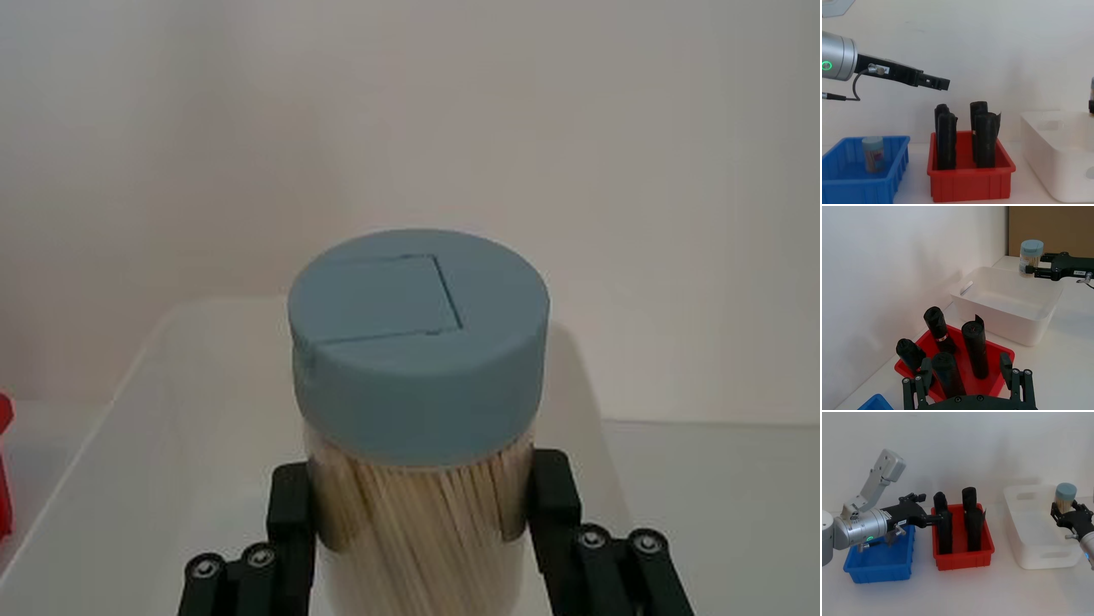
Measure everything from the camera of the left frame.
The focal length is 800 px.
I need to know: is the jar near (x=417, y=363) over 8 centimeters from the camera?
Yes
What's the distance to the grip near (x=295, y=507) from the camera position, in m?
0.150 meters, roughly.
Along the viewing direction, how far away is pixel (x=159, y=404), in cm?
That's 35.9 centimeters.
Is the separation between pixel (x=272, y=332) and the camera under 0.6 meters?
Yes
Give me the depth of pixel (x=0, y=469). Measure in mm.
It's about 393 millimeters away.
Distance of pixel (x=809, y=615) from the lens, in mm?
It's roughly 394 millimeters from the lens.
